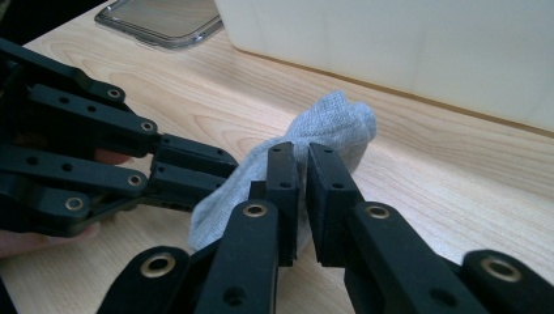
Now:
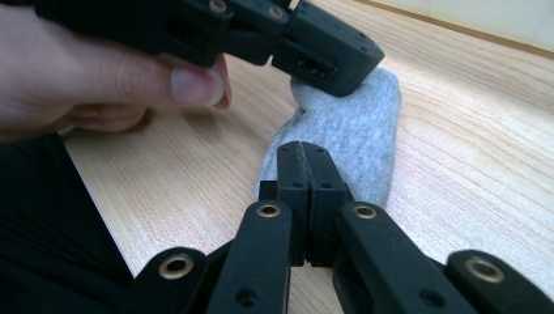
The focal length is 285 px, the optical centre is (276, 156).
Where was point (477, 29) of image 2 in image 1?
[370, 82]
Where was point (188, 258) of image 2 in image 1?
on the gripper
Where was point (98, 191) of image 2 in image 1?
[19, 292]
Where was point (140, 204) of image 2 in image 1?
[64, 300]
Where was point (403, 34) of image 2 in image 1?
[311, 90]
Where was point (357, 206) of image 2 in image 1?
on the gripper
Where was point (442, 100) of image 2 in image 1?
hidden
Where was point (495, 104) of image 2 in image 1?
[388, 152]
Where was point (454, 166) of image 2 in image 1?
hidden
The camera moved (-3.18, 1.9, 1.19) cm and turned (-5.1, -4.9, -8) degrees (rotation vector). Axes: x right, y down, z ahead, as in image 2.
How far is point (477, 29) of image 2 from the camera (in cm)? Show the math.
Match in image 1: (370, 82)
Lens distortion: small
With the camera's turn undone = (370, 82) rotated by (5.1, 4.9, 8) degrees = (413, 68)
Shift in x = 413 − 477 = -64 px
Pixels from centre = 413 − 276 = 137 px
Depth = (focal length × move right − pixels from centre × move ahead) / shift = (285 × (-3.18) − 137 × 1.19) / (-64) = (-906.3 − 163.03) / (-64) = -1069.33 / (-64) = 16.7 cm
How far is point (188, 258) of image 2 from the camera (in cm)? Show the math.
Match in image 1: it moves with the camera, so can't triangulate
Depth ≈ 5.7 cm
